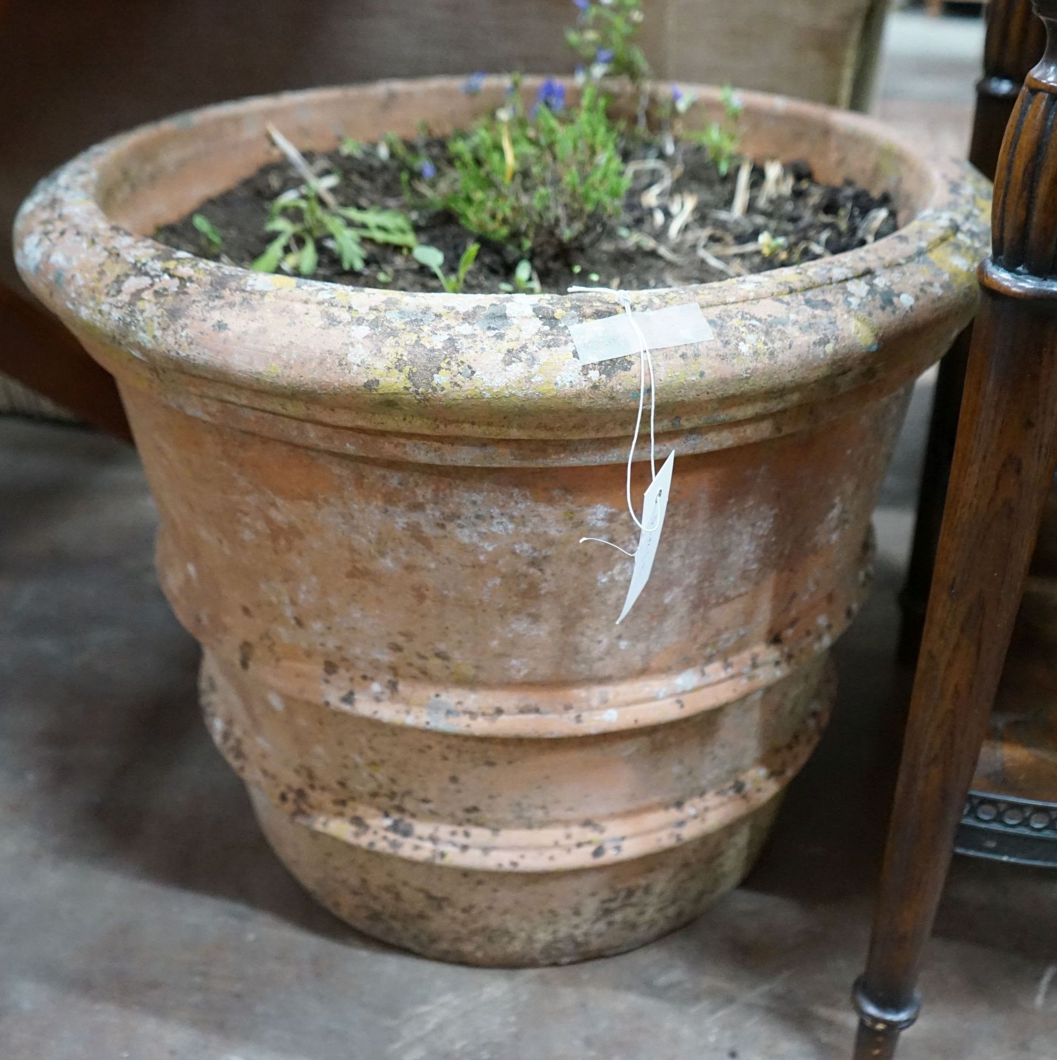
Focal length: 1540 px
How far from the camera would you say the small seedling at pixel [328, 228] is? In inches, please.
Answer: Depth: 35.6 inches.
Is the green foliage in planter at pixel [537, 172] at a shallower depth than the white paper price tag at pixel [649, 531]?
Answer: no
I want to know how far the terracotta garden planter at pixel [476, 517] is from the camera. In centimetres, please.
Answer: About 72.4 centimetres.
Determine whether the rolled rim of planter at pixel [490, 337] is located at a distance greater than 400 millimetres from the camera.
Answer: yes
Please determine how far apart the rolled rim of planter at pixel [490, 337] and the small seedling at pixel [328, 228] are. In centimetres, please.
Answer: I'd say 26.6 centimetres.
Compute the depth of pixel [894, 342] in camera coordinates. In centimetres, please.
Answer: Close to 72.1 centimetres.
